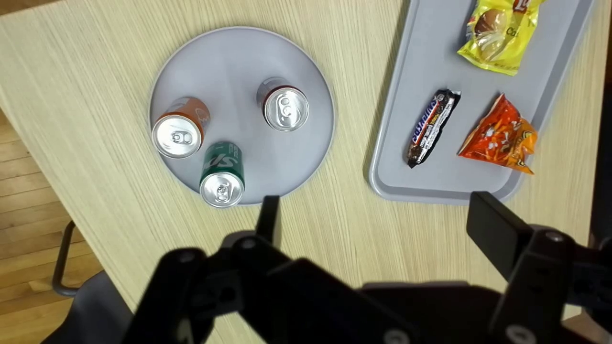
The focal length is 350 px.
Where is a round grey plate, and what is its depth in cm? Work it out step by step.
Location: (220, 66)
Edges: (152, 90), (331, 138)
Size in the image = √((331 − 152)² + (138 − 90)²) = 185 px
Actual size ≈ 26.3 cm
Depth = focal length × actual size ÷ size in the image = 350 × 26.3 ÷ 185 = 49.8 cm
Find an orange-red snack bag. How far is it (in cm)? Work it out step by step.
Location: (500, 142)
Edges: (495, 163), (511, 103)
Size in the image = √((511 − 495)² + (163 − 103)²) = 62 px
Actual size ≈ 10.0 cm
Depth = focal length × actual size ÷ size in the image = 350 × 10.0 ÷ 62 = 56.5 cm
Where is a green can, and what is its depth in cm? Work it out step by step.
Location: (222, 179)
Edges: (201, 174), (243, 174)
Size in the image = 243 − 201 = 42 px
Actual size ≈ 5.2 cm
Depth = focal length × actual size ÷ size in the image = 350 × 5.2 ÷ 42 = 43.3 cm
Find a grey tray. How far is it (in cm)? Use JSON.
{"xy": [441, 182], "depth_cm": 62.6}
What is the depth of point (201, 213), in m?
0.563
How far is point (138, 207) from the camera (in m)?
0.538
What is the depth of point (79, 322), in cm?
87.5
